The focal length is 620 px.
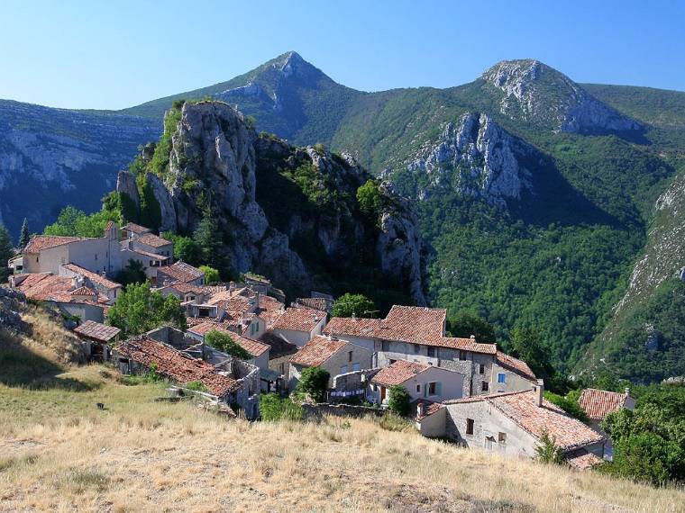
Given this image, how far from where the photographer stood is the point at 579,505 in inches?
441

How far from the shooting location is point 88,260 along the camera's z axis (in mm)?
44375

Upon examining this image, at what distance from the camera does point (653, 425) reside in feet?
76.6

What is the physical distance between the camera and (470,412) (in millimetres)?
26469

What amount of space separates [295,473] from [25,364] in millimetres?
12190

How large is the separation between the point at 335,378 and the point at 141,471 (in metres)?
18.4

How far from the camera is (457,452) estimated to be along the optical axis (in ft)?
58.1

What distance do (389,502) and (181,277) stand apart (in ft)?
136

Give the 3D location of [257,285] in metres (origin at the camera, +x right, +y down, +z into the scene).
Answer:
(-7.31, 2.51, 53.19)

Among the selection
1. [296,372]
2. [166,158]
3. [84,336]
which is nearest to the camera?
[84,336]

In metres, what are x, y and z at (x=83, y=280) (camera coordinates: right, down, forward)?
(-15.36, 1.42, 36.75)

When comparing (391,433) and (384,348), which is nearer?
(391,433)

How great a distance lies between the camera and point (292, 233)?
77.4 metres

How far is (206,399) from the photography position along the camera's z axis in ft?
61.1

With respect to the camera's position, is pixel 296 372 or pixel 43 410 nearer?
pixel 43 410

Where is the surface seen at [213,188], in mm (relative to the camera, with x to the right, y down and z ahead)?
(-14319, -7533, 68625)

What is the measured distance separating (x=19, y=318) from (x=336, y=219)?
5758 cm

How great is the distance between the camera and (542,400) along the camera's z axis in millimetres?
27781

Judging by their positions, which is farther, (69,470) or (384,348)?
(384,348)

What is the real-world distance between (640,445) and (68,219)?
2399 inches

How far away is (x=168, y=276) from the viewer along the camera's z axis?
4859cm

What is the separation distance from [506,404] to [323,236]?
54.1 m

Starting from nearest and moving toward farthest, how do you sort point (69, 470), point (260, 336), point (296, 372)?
point (69, 470)
point (296, 372)
point (260, 336)
